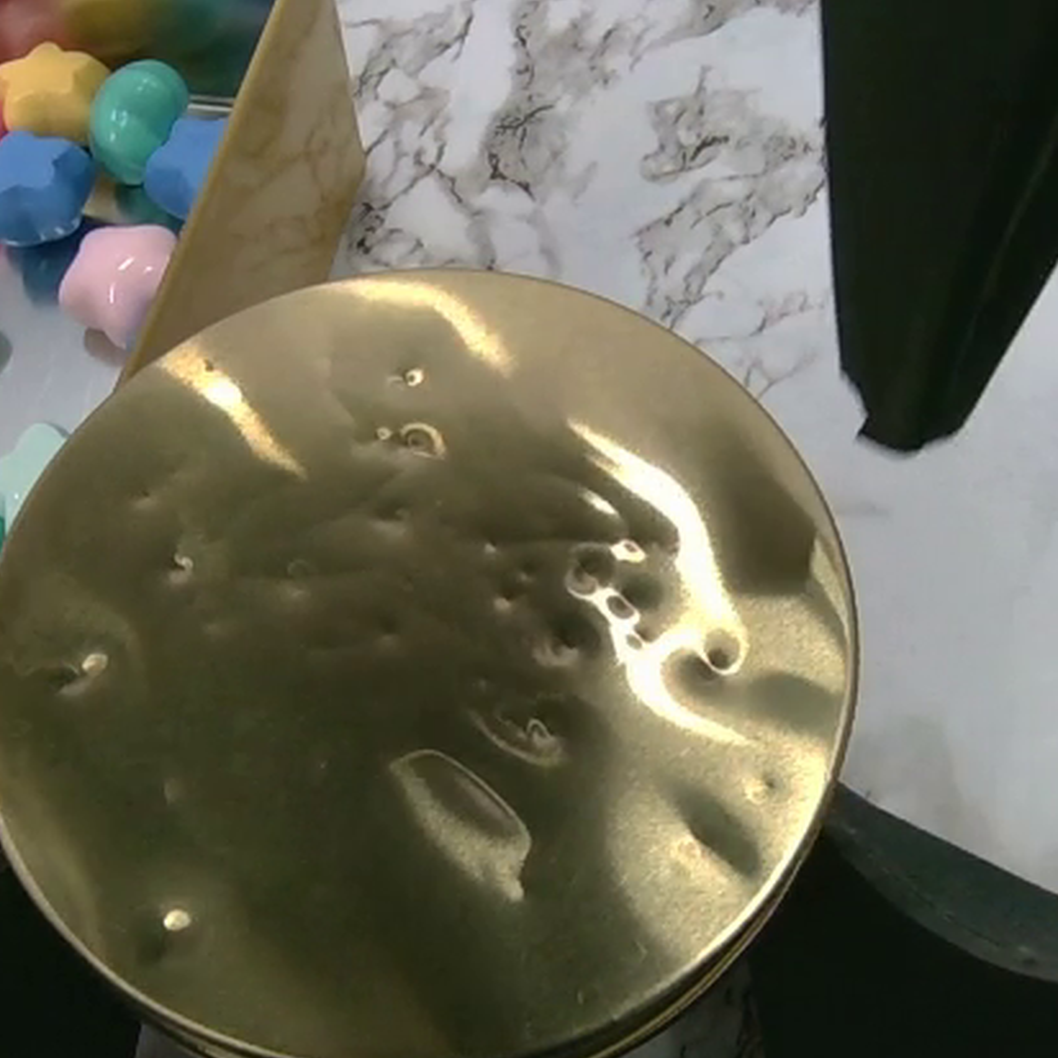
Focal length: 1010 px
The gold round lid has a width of 78 millimetres.
